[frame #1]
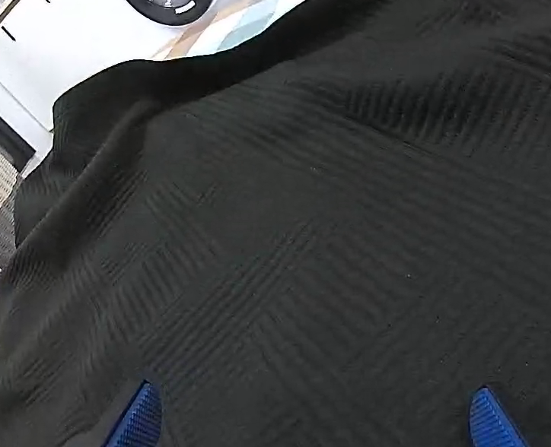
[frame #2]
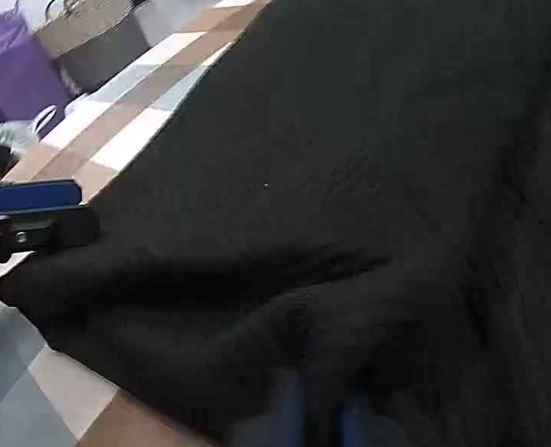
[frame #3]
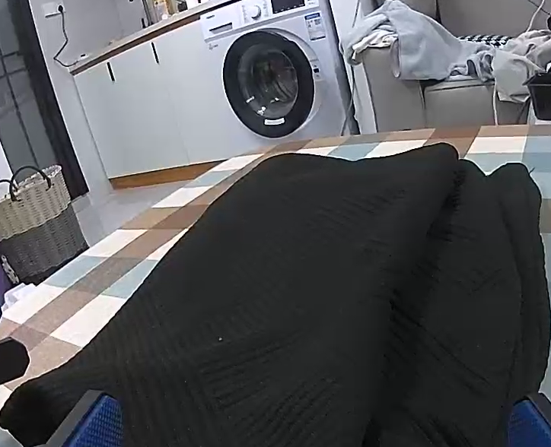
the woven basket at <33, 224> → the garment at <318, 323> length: 159 centimetres
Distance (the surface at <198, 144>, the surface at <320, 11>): 110 centimetres
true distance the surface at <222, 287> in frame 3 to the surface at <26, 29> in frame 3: 336 centimetres
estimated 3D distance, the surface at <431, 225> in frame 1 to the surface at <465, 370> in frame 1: 6 centimetres
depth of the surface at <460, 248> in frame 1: 15 centimetres
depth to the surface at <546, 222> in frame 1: 14 centimetres
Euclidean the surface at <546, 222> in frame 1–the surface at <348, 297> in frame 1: 7 centimetres
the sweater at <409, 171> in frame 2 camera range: 14 centimetres
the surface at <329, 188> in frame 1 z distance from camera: 20 centimetres
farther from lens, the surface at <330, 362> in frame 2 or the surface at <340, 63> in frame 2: The surface at <340, 63> in frame 2
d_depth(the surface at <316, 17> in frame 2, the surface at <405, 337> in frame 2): 13 centimetres
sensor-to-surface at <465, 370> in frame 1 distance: 12 centimetres
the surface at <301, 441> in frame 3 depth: 15 centimetres
